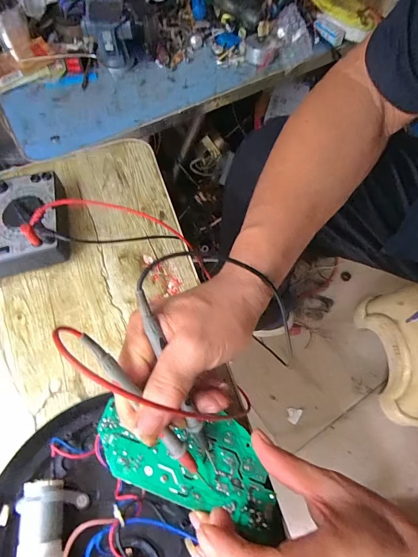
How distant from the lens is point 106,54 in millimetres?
531

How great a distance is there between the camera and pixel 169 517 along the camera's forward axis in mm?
258

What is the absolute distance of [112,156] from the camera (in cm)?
45.4

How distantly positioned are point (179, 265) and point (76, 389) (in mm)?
165

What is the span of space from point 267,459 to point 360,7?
2.178 ft

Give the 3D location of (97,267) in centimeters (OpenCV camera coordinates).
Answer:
(-12.6, -1.1, 38.2)

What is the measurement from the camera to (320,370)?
803 millimetres

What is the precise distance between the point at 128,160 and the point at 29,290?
0.679 feet

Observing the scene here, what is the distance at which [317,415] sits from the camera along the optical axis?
74.9cm

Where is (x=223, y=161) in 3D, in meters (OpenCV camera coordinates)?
(0.032, -0.271, 0.817)

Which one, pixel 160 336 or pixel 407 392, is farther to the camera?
pixel 407 392

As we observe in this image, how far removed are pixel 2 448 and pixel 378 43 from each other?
490 mm

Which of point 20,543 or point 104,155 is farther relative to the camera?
point 104,155

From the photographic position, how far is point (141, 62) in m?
0.553

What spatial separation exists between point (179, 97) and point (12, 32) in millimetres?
278

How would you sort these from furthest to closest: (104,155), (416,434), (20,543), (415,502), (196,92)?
1. (416,434)
2. (415,502)
3. (196,92)
4. (104,155)
5. (20,543)

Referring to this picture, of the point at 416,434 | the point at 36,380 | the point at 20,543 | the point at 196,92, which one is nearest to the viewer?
the point at 20,543

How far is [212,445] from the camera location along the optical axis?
0.259m

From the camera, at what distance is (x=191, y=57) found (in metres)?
0.565

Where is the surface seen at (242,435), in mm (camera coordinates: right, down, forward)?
(26, 124, 262)

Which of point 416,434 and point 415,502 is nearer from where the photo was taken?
point 415,502

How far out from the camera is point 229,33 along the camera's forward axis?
23.16 inches

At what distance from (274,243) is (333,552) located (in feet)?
0.642
